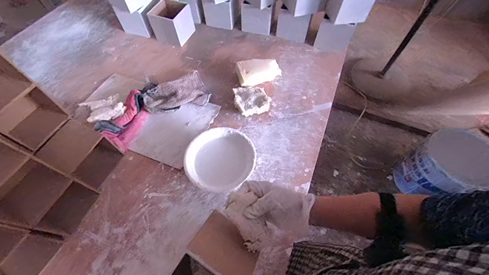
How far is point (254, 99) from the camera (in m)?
0.670
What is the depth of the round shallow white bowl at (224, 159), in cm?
57.5
